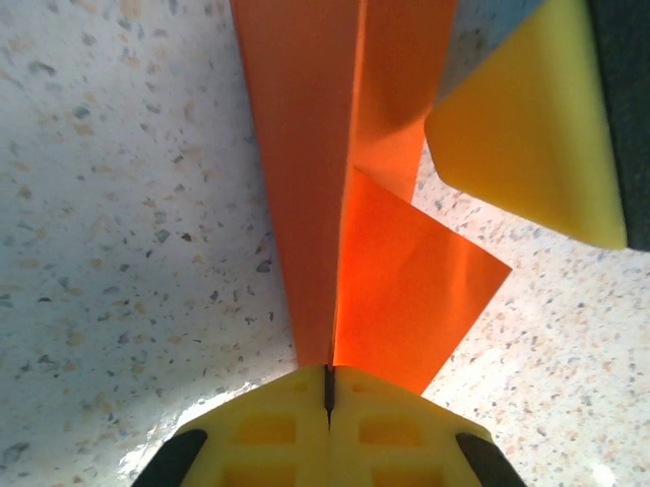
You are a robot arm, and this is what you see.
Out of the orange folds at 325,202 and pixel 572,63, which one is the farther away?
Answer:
the orange folds at 325,202
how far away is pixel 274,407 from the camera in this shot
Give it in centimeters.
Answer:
7.0 cm
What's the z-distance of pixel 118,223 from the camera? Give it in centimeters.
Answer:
9.2 cm
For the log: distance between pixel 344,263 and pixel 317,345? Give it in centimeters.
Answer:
2.4 cm
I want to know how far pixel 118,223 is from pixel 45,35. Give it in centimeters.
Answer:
4.2 cm
